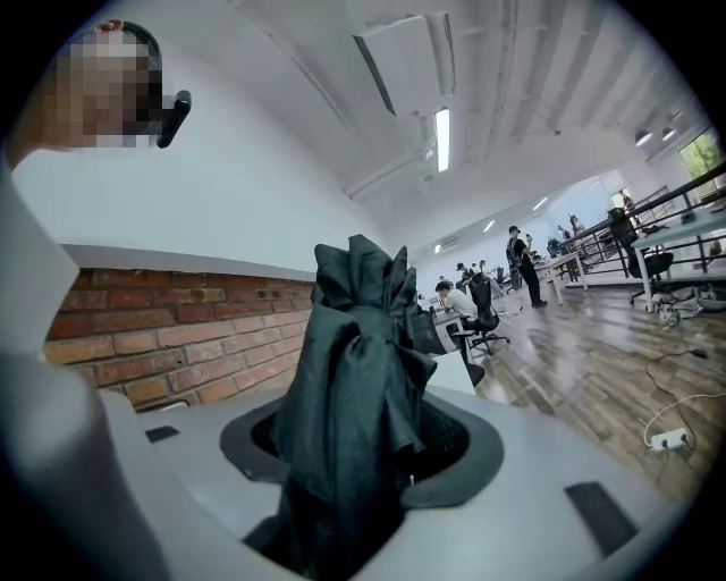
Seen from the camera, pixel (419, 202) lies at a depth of 10.0 feet.
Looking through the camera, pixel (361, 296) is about 0.3 feet away.
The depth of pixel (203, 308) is 1.4 feet.
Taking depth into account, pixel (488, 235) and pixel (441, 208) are 6.0 feet apart.
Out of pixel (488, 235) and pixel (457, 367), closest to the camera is pixel (457, 367).
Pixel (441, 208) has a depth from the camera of 9.6 feet.
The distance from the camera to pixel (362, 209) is 8.4 feet.
